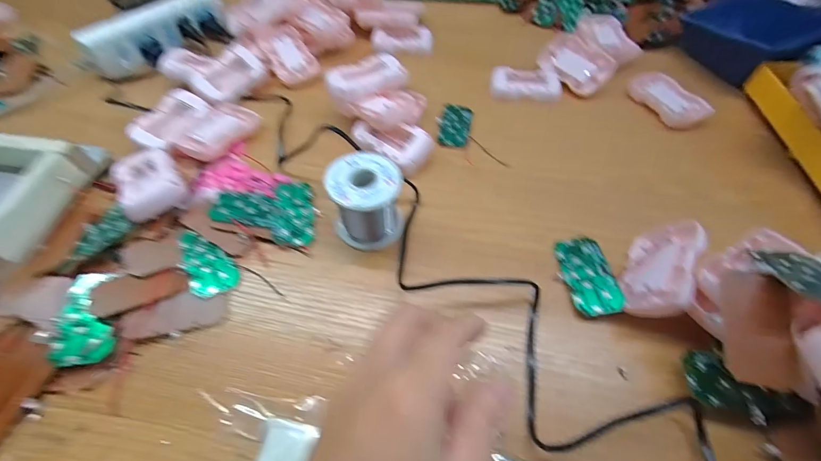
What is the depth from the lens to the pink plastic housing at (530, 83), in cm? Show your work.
Opposite edges: (489, 81), (562, 87)
Actual size across the view ≈ 9.4 cm
Apparent size = sqrt((562 - 489)^2 + (87 - 81)^2) = 73 px
Focal length ≈ 350 px
Depth = focal length * actual size / apparent size = 350 * 9.4 / 73 = 45.1 cm
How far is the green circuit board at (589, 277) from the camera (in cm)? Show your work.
Opposite edges: (569, 239), (606, 315)
Actual size across the view ≈ 7.4 cm
Apparent size = sqrt((606 - 569)^2 + (315 - 239)^2) = 85 px
Depth = focal length * actual size / apparent size = 350 * 7.4 / 85 = 30.5 cm
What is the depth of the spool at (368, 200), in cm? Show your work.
Opposite edges: (362, 151), (362, 250)
Actual size across the view ≈ 8.9 cm
Apparent size = 250 - 151 = 99 px
Depth = focal length * actual size / apparent size = 350 * 8.9 / 99 = 31.5 cm
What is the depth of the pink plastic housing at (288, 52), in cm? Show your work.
Opposite edges: (268, 28), (306, 82)
Actual size across the view ≈ 8.9 cm
Apparent size = sqrt((306 - 268)^2 + (82 - 28)^2) = 66 px
Depth = focal length * actual size / apparent size = 350 * 8.9 / 66 = 47.2 cm
